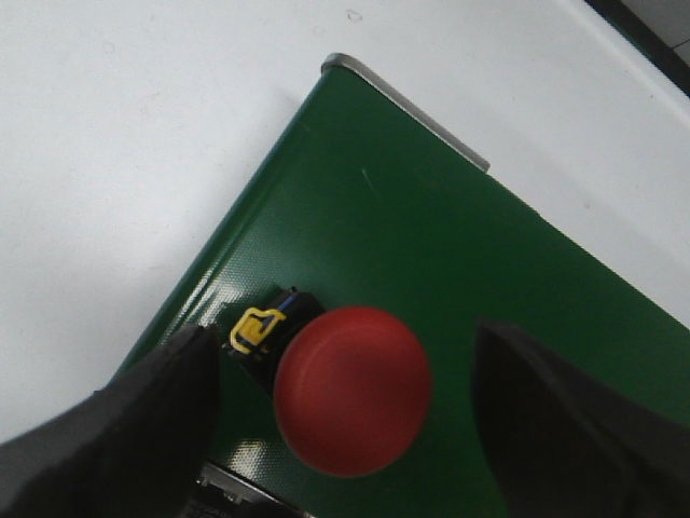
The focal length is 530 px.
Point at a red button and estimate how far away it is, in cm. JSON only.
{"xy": [353, 382], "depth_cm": 12.8}
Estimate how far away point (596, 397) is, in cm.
8.2
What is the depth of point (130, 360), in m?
0.18
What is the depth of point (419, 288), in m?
0.21
